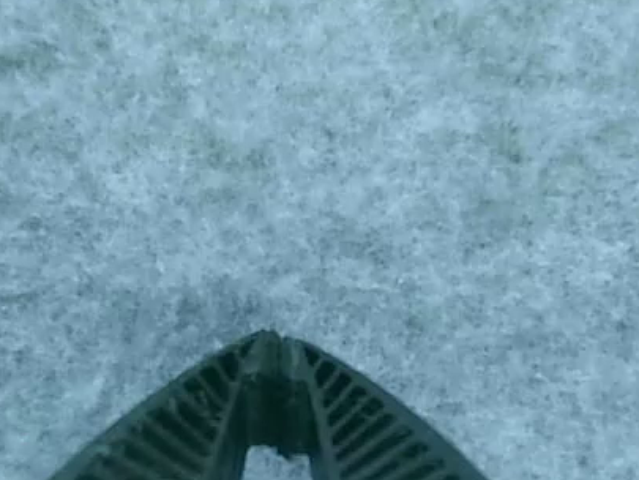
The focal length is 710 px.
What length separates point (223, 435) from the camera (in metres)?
0.100

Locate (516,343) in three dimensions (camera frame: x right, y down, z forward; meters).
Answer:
(0.039, 0.021, 0.142)

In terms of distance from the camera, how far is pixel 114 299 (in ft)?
0.469

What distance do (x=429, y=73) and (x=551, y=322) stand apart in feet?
0.188

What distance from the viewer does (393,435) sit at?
10.1 cm

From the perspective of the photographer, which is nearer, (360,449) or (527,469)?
(360,449)

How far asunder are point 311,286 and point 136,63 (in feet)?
0.198

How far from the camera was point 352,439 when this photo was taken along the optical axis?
0.101 metres

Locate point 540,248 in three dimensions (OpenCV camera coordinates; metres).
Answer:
(0.045, 0.002, 0.145)

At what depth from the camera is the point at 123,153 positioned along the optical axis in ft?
0.485

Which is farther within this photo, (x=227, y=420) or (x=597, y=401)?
(x=597, y=401)

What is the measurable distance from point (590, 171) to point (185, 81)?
0.087 metres

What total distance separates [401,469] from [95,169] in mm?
90

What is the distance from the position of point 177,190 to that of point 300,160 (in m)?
0.026

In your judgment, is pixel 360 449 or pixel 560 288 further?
pixel 560 288

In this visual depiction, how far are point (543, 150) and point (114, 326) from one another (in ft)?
0.310

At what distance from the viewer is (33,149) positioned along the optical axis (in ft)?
0.486

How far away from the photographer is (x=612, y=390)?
0.461 feet

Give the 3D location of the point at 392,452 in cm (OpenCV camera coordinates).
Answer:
(1.0, 2.9, 9.8)

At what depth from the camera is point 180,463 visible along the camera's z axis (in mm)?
95

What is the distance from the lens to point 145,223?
14.5 cm
